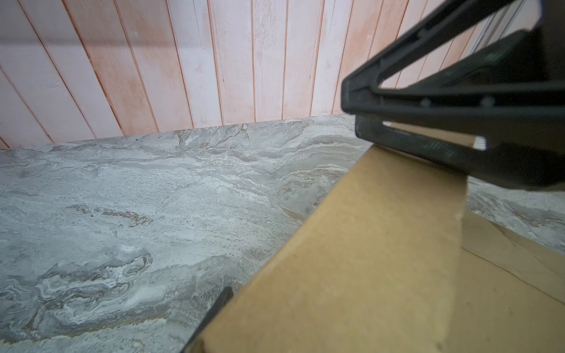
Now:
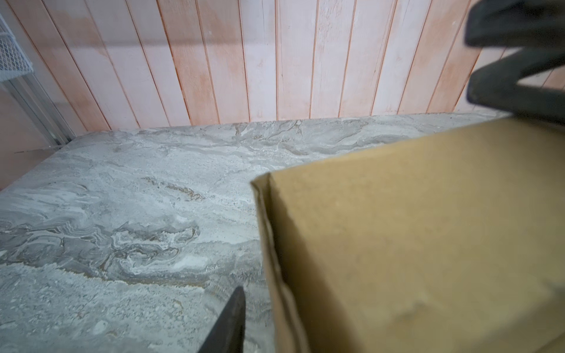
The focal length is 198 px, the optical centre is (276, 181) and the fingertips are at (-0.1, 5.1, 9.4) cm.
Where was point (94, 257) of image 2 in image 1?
[16, 316]
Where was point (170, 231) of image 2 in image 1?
[115, 264]
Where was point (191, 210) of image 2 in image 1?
[138, 237]
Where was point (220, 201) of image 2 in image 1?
[171, 222]
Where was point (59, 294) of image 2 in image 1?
out of view
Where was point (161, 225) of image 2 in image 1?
[103, 260]
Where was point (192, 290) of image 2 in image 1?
[152, 323]
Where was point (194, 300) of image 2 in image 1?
[156, 333]
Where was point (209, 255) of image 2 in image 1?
[166, 282]
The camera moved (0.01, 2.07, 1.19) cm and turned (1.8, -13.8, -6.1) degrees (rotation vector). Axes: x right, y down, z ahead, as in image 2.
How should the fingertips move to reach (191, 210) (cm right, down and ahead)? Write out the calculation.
Same point in image 1: (138, 237)
Lens distortion: small, but non-square pixels can throw off triangulation
Depth ≈ 26.4 cm
Right of the camera ≈ -11.3 cm
Down from the camera ≈ 3.6 cm
From the fingertips = (right, down, depth) - fingertips = (-11.3, 3.6, 26.4) - (-0.1, 5.1, 9.4) = (-11.2, -1.5, 17.0) cm
Between the fingers? no
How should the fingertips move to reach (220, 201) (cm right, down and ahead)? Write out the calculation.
Same point in image 1: (171, 222)
Lens distortion: small, but non-square pixels can throw off triangulation
Depth ≈ 27.4 cm
Right of the camera ≈ -7.8 cm
Down from the camera ≈ 2.6 cm
From the fingertips = (right, down, depth) - fingertips = (-7.8, 2.6, 27.4) - (-0.1, 5.1, 9.4) = (-7.7, -2.5, 18.0) cm
Between the fingers? no
